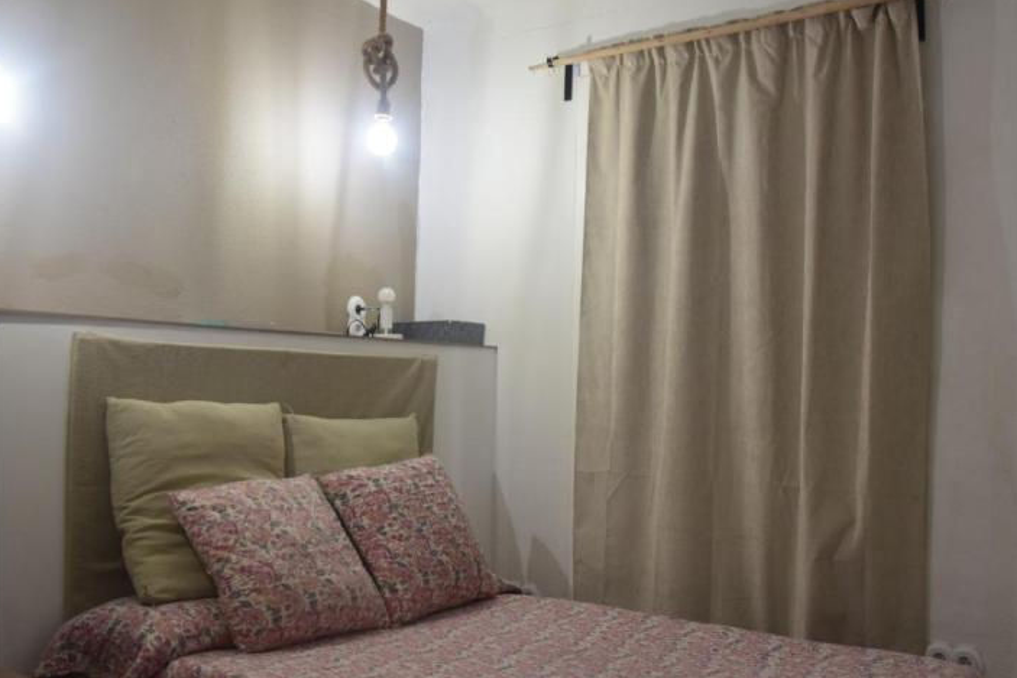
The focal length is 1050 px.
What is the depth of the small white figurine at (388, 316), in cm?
362.5
